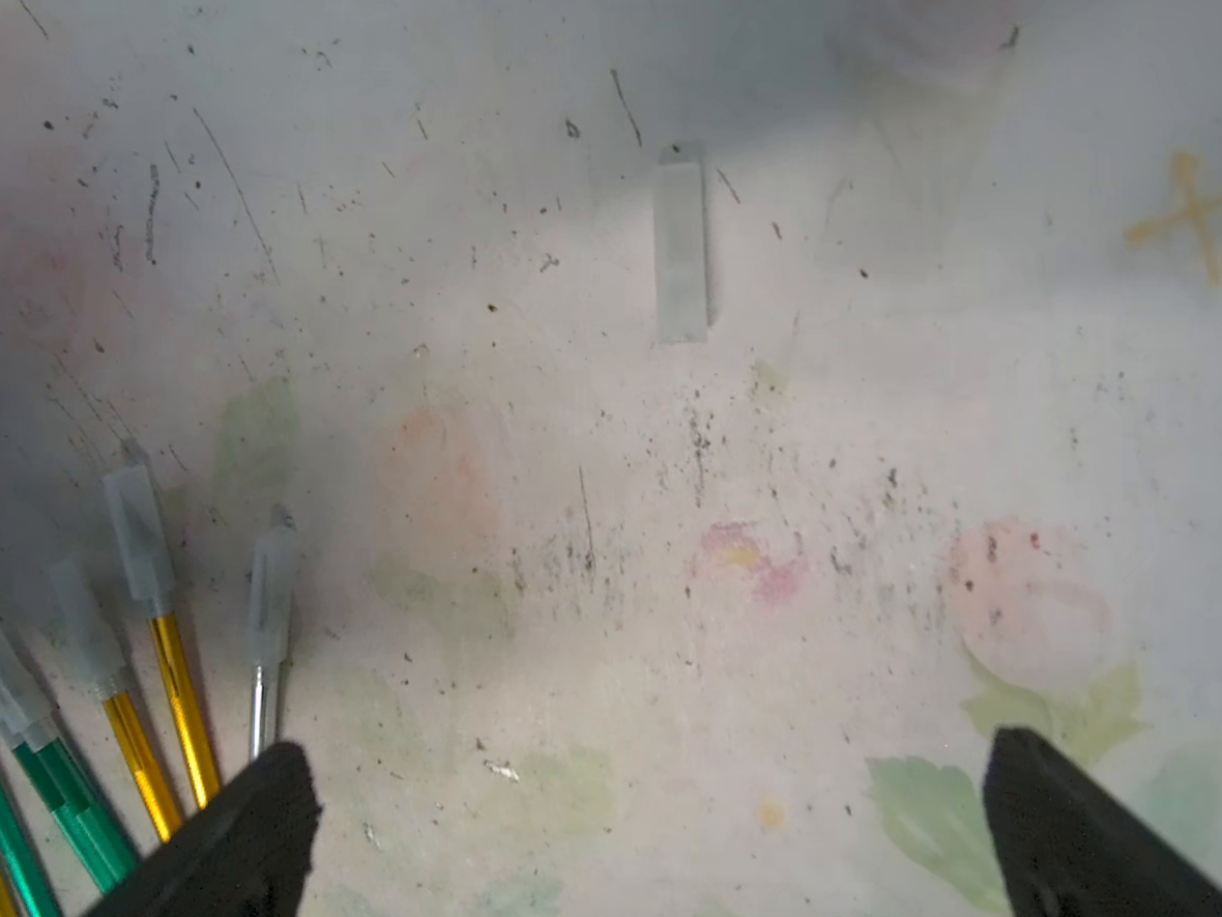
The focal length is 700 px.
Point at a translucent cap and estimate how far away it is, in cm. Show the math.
Location: (131, 492)
Edge pixels: (123, 469), (160, 616)
Span in pixels = √((160 - 123)² + (616 - 469)²) = 152 px
Physical span ≈ 4.9 cm
Depth = focal length × physical span / span in pixels = 700 × 4.9 / 152 = 22.6 cm
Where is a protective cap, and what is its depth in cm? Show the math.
Location: (89, 639)
Edge pixels: (57, 563), (112, 696)
Span in pixels = √((112 - 57)² + (696 - 563)²) = 144 px
Physical span ≈ 4.8 cm
Depth = focal length × physical span / span in pixels = 700 × 4.8 / 144 = 23.3 cm
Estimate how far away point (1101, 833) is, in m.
0.07
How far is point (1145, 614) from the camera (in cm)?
16.7
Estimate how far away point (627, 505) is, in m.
0.20
